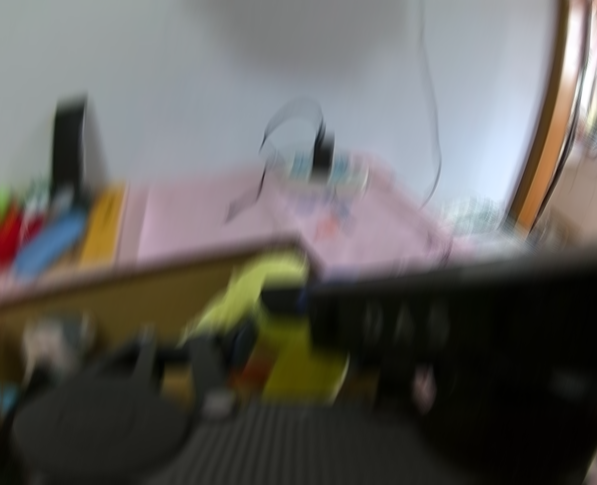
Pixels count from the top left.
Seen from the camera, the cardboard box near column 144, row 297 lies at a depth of 226 millimeters.
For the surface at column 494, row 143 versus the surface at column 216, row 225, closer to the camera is the surface at column 216, row 225.
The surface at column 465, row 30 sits 587 millimeters from the camera.
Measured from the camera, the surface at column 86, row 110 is 412 millimeters away.
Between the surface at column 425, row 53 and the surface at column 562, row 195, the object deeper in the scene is the surface at column 562, row 195.
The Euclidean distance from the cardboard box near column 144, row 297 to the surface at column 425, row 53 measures 785 millimeters.
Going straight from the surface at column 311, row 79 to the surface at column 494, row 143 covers 776 millimeters.
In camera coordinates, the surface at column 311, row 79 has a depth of 558 millimeters.
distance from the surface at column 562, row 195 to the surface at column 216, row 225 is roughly 2513 millimeters
